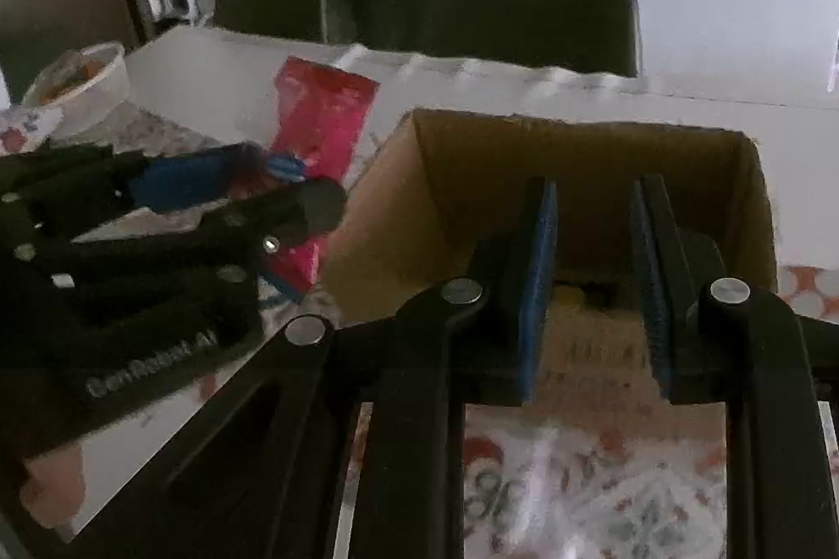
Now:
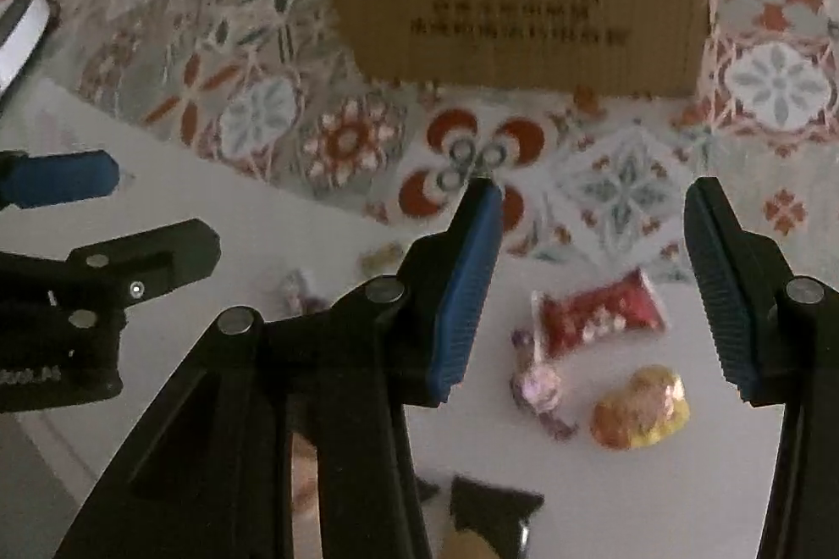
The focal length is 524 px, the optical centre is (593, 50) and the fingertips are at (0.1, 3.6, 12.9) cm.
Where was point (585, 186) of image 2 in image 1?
[606, 527]
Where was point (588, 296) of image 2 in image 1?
out of view
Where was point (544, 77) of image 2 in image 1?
[572, 419]
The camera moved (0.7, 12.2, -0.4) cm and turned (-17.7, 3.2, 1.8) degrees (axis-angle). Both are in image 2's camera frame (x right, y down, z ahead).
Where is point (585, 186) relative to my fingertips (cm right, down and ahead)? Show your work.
Same point in image 1: (606, 527)
Lens distortion: too large to triangulate
Depth by eye ≈ 28.4 cm
Right of the camera = (x − centre x) × depth ÷ focal length = (585 − 593) × 28.4 ÷ 524 = -0.4 cm
Down from the camera = (y − centre y) × depth ÷ focal length = (186 − 50) × 28.4 ÷ 524 = 7.4 cm
Offset = (right, down, depth) − fingertips = (-0.4, 7.4, 28.4) − (0.1, 3.6, 12.9) = (-0.5, 3.8, 15.5) cm
Would closing now pinch that exact spot? no
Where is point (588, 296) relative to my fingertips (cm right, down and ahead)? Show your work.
Same point in image 1: out of view, so can't triangulate
Depth by eye ≈ 22.3 cm
Right of the camera ≈ -0.2 cm
Down from the camera ≈ 11.3 cm
Offset = (right, down, depth) − fingertips = (-0.2, 11.3, 22.3) − (0.1, 3.6, 12.9) = (-0.3, 7.7, 9.4) cm
Would closing now pinch that exact spot? no
